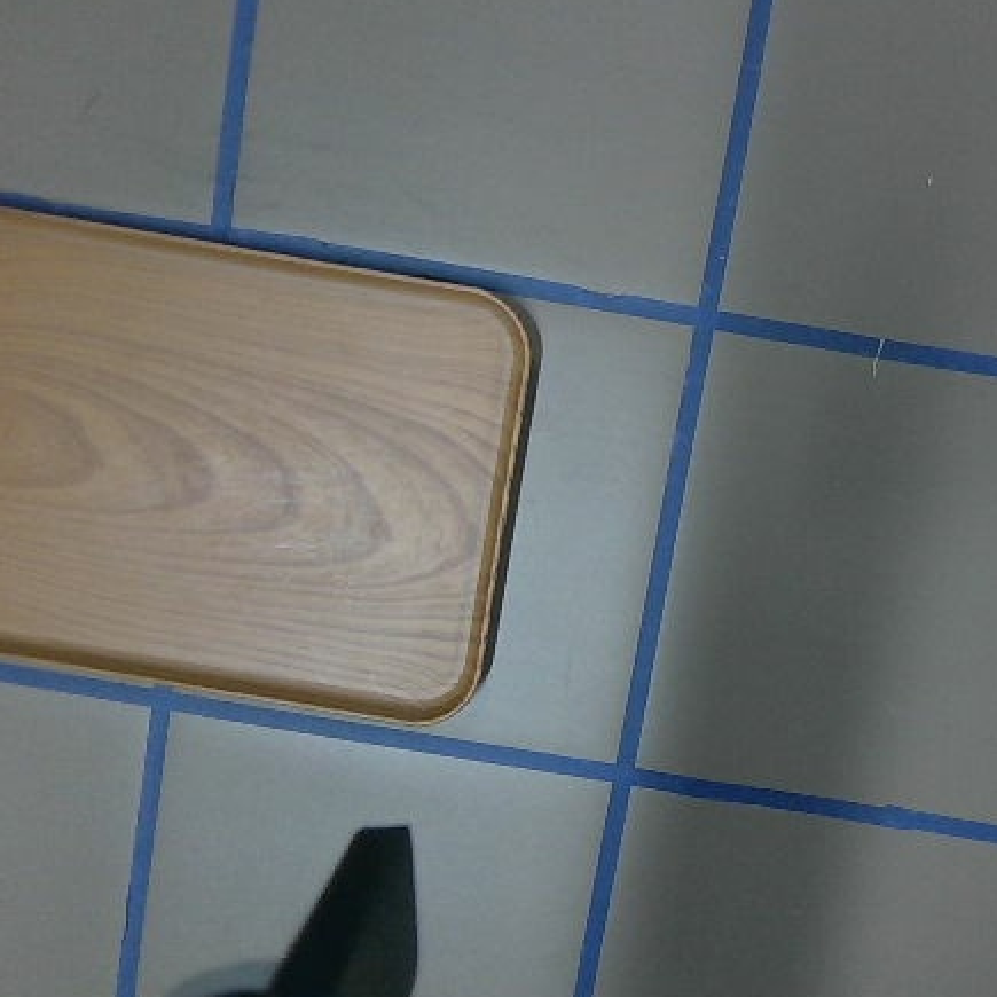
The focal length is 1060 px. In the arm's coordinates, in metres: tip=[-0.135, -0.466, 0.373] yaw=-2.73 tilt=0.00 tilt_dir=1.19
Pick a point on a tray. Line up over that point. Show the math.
Tray: pixel (216, 468)
Where the gripper would land: (674, 499)
Gap right in the picture ≈ -0.229 m
Gap up in the picture ≈ 0.017 m
Picture right, in the arm's axes = (cos(yaw), sin(yaw)) = (cos(-2.73), sin(-2.73)) = (-0.916, -0.400)
Picture up, in the arm's axes = (-sin(yaw), cos(yaw)) = (0.400, -0.916)
Move = gap right × picture right + gap up × picture up = -0.229 × (-0.916, -0.400) + 0.017 × (0.400, -0.916) = (0.217, 0.076) m
Target = tip + move = (-0.135, -0.466) + (0.217, 0.076) = (0.082, -0.390) m
Length of the move = √(0.217² + 0.076²) = 0.230 m
Lined up before the move (within 0.02 m)? 0.230 ≥ 0.02, so no
